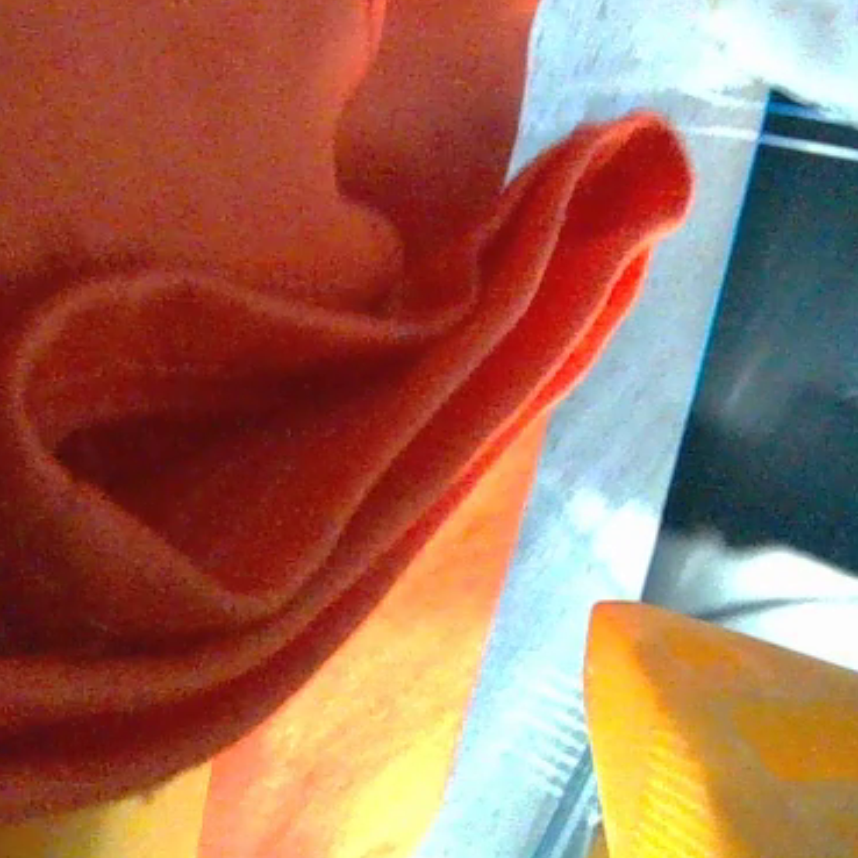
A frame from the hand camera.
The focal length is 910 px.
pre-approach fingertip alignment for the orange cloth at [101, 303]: left by 2.8 cm, up by 3.5 cm
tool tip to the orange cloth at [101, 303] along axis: 0.8 cm
